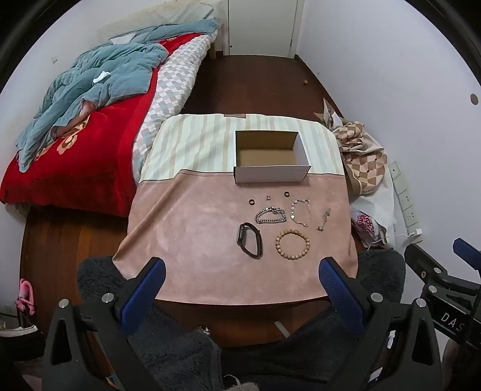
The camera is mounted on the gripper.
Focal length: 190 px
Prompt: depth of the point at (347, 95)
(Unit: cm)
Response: 105.6 cm

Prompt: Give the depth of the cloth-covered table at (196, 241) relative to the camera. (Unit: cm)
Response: 39.8 cm

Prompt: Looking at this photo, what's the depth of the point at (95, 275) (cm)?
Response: 27.6 cm

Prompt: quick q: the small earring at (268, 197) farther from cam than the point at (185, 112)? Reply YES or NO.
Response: NO

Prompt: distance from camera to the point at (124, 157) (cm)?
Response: 45.7 cm

